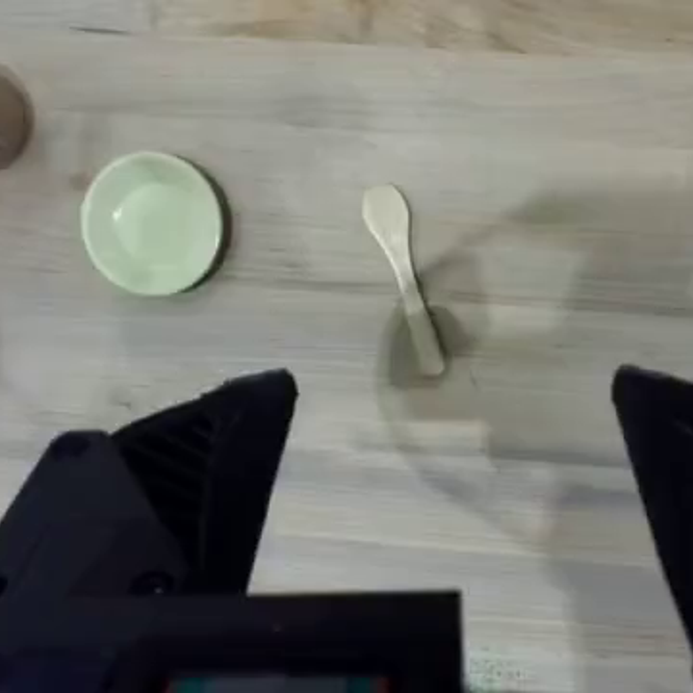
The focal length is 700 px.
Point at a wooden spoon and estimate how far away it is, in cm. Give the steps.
Position in the image: (405, 280)
Edges: (379, 185), (426, 374)
Size in pixels = √((426 - 379)² + (374 - 185)²) = 195 px
Real size ≈ 10.9 cm
Distance from the camera = focal length × real size / size in pixels = 700 × 10.9 / 195 = 39.1 cm
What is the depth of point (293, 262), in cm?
40.0
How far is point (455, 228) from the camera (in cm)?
39.3
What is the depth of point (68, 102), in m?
0.396
